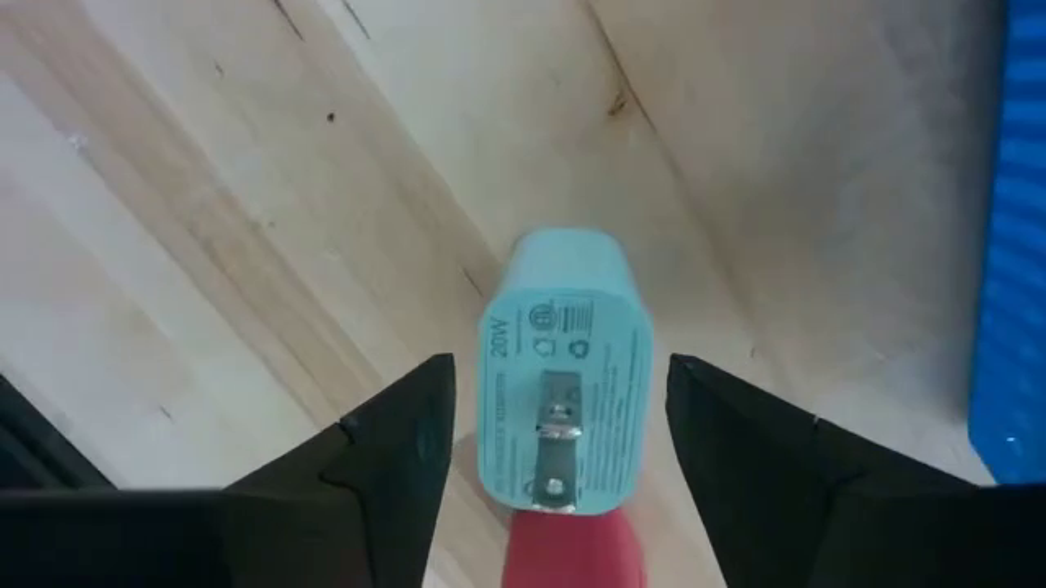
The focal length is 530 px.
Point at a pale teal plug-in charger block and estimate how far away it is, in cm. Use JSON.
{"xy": [564, 325], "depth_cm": 8.2}
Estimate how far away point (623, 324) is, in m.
0.08
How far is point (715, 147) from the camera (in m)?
0.12
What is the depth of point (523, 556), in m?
0.13
